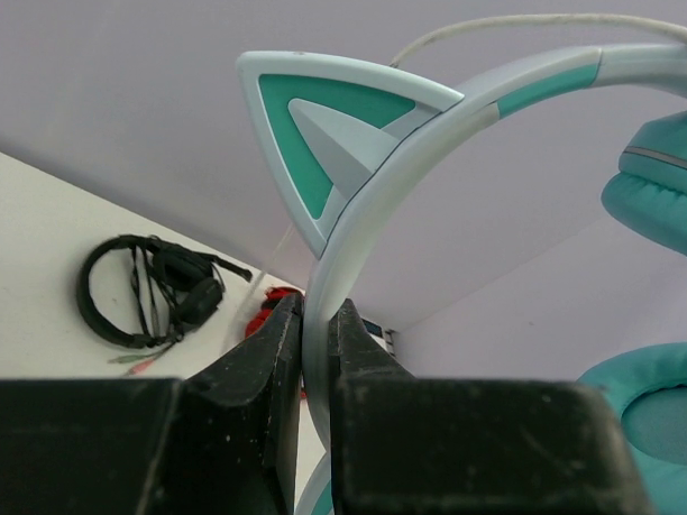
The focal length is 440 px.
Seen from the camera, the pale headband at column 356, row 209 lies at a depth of 112 mm.
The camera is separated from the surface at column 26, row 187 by 595 mm.
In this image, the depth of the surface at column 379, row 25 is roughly 533 mm.
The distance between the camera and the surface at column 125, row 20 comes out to 499 mm.
